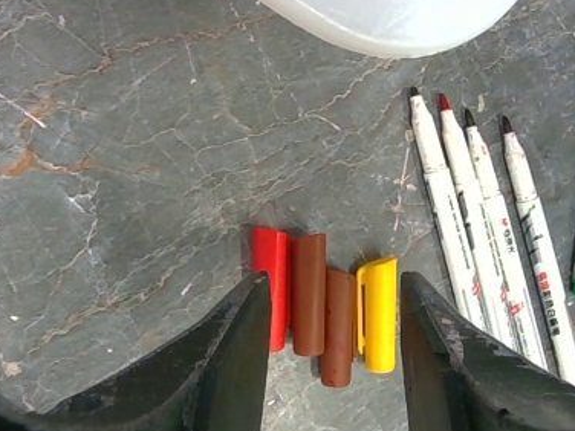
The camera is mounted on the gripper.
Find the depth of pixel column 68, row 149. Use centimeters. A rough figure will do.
Approximately 18 centimeters.

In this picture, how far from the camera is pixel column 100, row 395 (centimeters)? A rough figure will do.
The camera is 8 centimeters from pixel column 100, row 395.

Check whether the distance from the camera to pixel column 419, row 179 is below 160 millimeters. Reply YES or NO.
NO

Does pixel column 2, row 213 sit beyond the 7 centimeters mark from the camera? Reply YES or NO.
YES

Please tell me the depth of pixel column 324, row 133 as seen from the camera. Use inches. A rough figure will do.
8 inches, roughly.

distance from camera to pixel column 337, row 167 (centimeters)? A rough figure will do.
The camera is 22 centimeters from pixel column 337, row 167.

